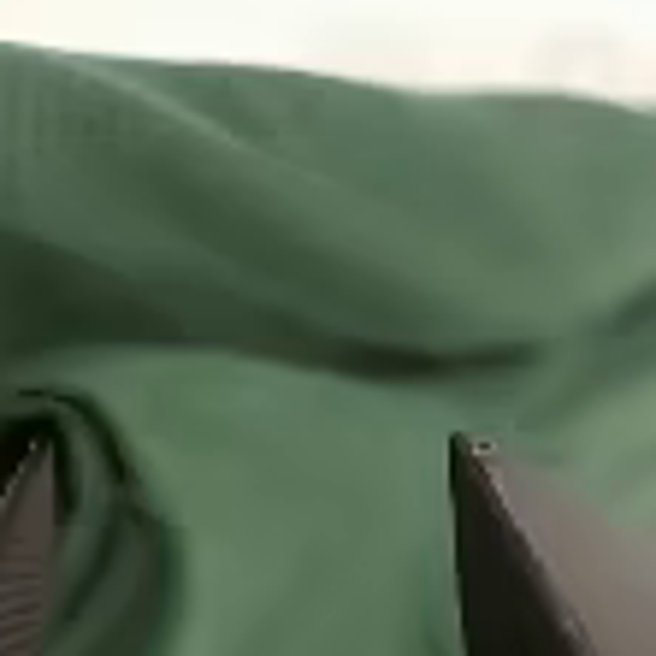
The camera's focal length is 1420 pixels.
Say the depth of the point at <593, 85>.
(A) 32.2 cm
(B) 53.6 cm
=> (A)
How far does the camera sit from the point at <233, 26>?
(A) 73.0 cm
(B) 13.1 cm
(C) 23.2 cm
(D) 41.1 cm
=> (C)
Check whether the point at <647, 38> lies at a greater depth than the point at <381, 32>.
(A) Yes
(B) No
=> (A)
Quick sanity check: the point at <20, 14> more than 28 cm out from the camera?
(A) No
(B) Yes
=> (A)
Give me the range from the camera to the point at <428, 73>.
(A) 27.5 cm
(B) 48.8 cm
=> (A)
